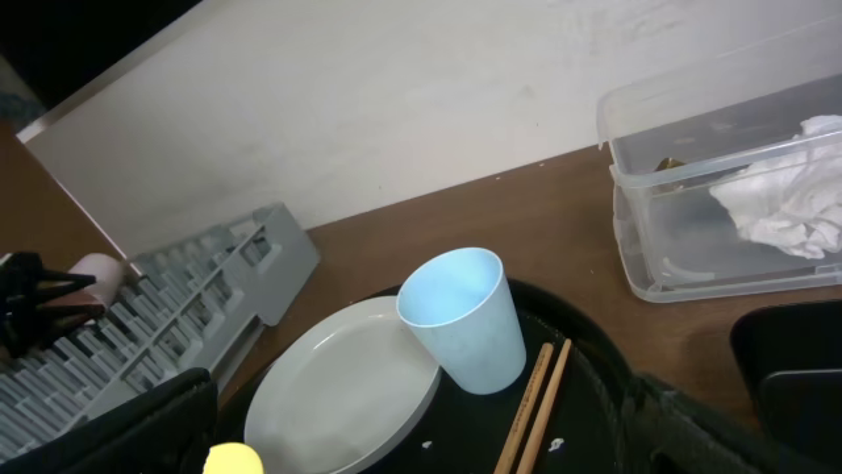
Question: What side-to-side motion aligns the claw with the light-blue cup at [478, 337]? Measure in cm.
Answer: Seen from the wrist camera, the light-blue cup at [478, 337] is offset from the fingertips by 3.7 cm to the right.

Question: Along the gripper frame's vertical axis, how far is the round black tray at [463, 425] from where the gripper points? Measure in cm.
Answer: In the end effector's frame, the vertical correction needed to align with the round black tray at [463, 425] is 16.8 cm down.

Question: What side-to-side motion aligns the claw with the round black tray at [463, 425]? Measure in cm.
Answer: Seen from the wrist camera, the round black tray at [463, 425] is offset from the fingertips by 3.1 cm to the right.

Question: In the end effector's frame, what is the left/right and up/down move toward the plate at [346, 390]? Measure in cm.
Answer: The alignment correction needed for the plate at [346, 390] in the tool frame is 6.3 cm to the left and 20.7 cm down.

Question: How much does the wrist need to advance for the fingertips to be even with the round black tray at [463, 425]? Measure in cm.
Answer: The axial distance from the jaws to the round black tray at [463, 425] is 13.9 cm.

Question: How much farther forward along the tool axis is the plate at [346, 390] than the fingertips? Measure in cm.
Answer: The along-axis distance from the fingertips to the plate at [346, 390] works out to 21.1 cm.

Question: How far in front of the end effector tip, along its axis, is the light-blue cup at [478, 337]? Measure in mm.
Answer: Measured along the approach axis, the fingertips are short of the light-blue cup at [478, 337] by 143 mm.

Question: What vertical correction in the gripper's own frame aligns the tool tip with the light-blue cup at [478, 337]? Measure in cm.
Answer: The gripper's vertical error to the light-blue cup at [478, 337], expressed in its own frame, is 9.7 cm down.

